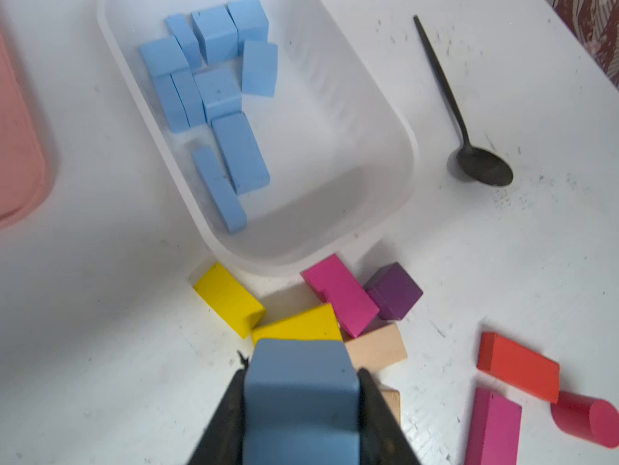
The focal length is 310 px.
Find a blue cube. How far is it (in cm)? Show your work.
Position in the image: (260, 53)
Endpoints: (242, 67), (277, 70)
Apparent size = √((277 − 242)² + (70 − 67)²) = 35 px
Real size ≈ 2.9 cm
Depth = focal length × real size ÷ apparent size = 310 × 2.9 ÷ 35 = 25.7 cm
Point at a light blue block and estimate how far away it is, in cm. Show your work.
Position in the image: (236, 139)
Endpoints: (227, 115), (255, 189)
Apparent size = √((255 − 227)² + (189 − 115)²) = 79 px
Real size ≈ 6.3 cm
Depth = focal length × real size ÷ apparent size = 310 × 6.3 ÷ 79 = 24.7 cm
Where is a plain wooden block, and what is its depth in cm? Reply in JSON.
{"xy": [376, 350], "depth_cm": 22.7}
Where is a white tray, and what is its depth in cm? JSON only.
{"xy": [337, 141], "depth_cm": 28.8}
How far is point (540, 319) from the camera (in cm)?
27.4
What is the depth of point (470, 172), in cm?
28.8
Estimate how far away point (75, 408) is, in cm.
19.6
